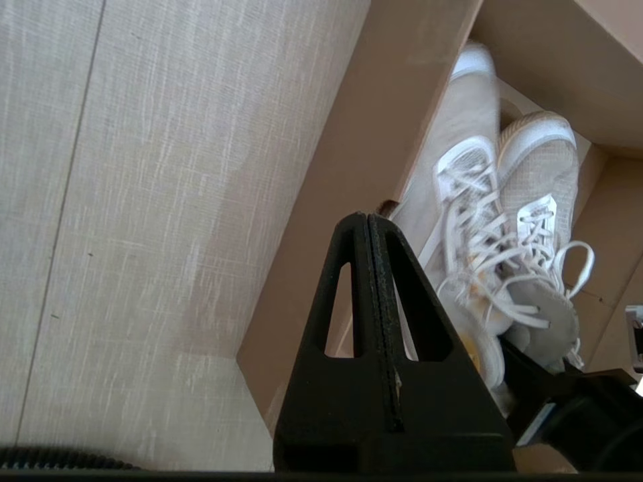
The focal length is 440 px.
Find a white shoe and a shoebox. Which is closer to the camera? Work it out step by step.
White shoe: at (538, 158), depth ≈ 34.5 cm
Shoebox: at (633, 64), depth ≈ 27.6 cm
Compare the depths: 27.6 < 34.5
Answer: shoebox
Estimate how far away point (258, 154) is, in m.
0.31
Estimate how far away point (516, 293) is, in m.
0.33
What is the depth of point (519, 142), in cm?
34.3
